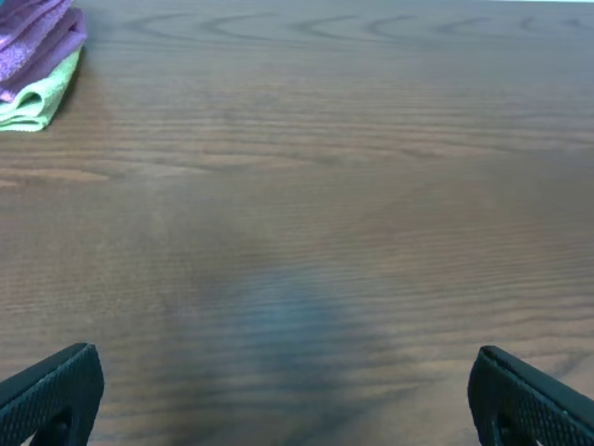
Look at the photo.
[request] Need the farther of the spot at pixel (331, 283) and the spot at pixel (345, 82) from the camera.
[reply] The spot at pixel (345, 82) is further.
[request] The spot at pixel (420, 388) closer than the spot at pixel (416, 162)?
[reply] yes
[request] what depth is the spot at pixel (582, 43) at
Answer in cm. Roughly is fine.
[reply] I'd estimate 56 centimetres.
